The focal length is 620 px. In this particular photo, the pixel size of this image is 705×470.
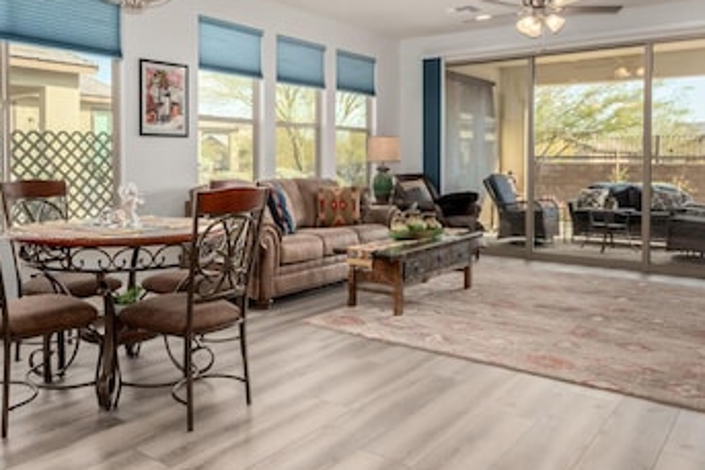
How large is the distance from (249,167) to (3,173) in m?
2.48

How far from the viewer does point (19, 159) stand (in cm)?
384

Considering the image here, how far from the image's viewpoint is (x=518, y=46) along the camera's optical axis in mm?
7103

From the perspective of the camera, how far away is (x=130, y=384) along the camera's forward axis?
2839mm

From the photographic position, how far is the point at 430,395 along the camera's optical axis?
3036mm

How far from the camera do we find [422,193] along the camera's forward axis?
720 cm

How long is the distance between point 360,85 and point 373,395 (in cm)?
490

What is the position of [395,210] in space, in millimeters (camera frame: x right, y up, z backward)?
(378, 251, -5973)

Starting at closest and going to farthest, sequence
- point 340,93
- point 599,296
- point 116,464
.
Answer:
point 116,464, point 599,296, point 340,93

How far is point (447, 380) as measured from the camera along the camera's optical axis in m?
3.24

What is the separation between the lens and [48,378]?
2.92m

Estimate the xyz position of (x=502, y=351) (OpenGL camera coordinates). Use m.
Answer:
(0.81, -0.64, -3.71)

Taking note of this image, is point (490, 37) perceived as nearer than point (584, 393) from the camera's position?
No

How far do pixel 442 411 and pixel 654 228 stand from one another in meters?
4.74

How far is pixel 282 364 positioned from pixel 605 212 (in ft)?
15.8

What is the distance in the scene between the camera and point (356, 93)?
718cm

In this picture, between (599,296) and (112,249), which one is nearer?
(112,249)

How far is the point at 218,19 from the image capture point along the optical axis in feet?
17.2

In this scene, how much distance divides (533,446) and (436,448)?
371 millimetres

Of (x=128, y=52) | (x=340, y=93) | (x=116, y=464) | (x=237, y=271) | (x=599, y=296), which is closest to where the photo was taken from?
(x=116, y=464)

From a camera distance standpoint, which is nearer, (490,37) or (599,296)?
(599,296)

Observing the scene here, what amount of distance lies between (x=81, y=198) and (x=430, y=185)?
14.7 feet

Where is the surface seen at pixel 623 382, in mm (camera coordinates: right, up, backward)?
(1280, -695, -3292)
